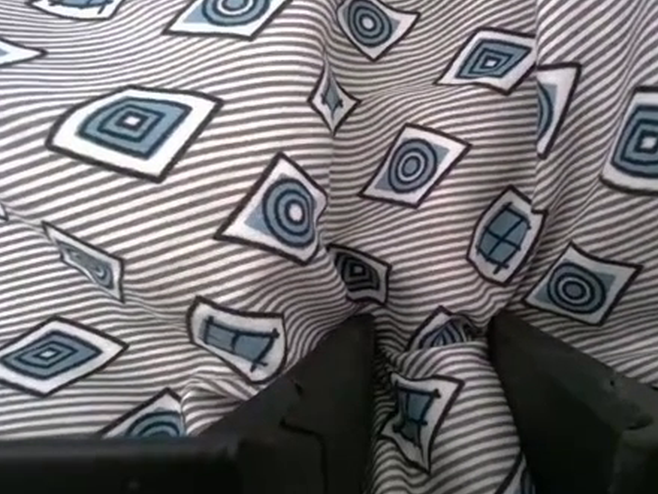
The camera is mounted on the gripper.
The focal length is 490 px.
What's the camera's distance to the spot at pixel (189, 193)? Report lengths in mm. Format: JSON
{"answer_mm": 88}

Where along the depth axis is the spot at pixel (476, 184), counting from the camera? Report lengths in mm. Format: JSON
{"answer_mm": 98}

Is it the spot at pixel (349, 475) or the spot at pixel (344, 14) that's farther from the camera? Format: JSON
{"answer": "spot at pixel (344, 14)"}

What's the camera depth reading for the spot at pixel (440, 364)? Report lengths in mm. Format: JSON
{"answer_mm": 96}

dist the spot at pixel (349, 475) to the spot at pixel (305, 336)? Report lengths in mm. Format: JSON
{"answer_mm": 28}

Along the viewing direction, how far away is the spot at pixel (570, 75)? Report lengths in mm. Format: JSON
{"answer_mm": 86}

